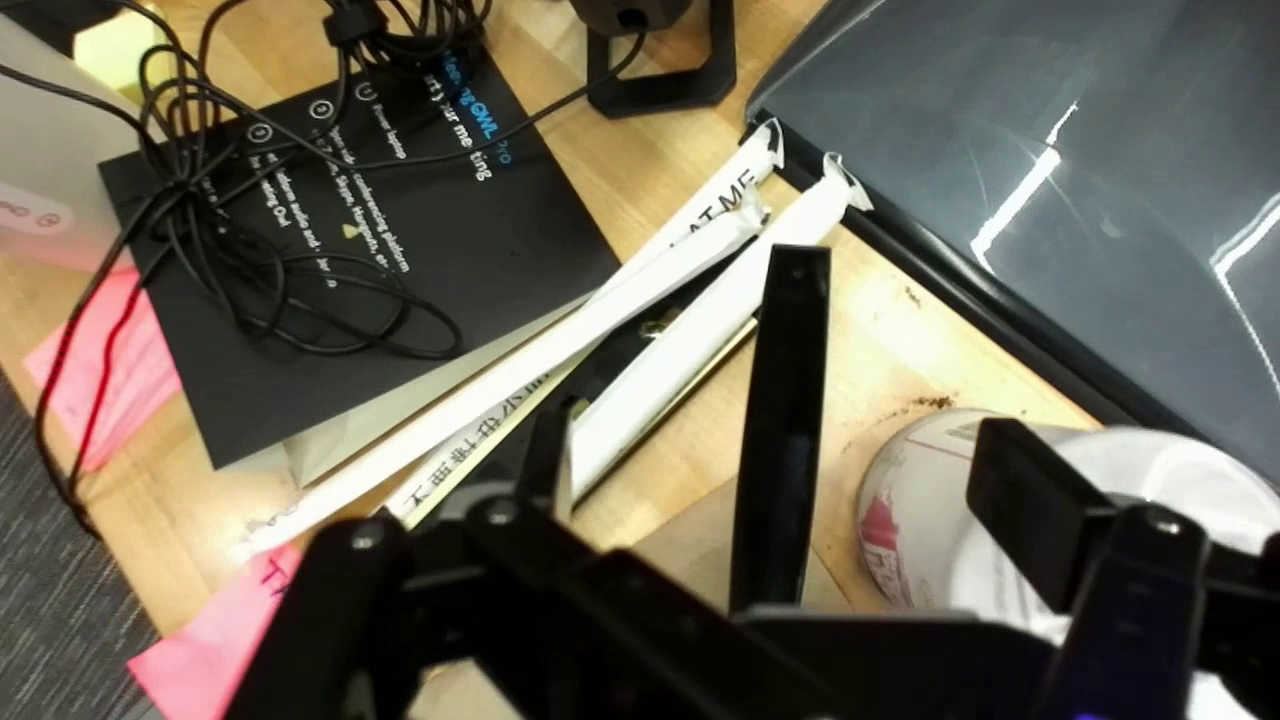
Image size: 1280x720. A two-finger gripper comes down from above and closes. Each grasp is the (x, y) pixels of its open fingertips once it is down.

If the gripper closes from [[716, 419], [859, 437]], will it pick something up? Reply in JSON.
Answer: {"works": true}

